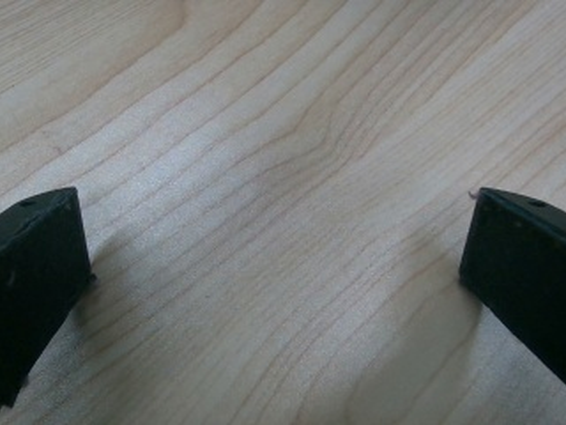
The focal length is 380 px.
Input: Looking at this photo, what's the depth of the spot at pixel column 487, row 346 (cm)?
Output: 11 centimeters
Input: Would the spot at pixel column 313, row 16 be more than 40 centimeters from the camera in this shot?
Output: No
Input: Estimate depth: the spot at pixel column 273, row 23. Answer in cm.
Output: 15 centimeters
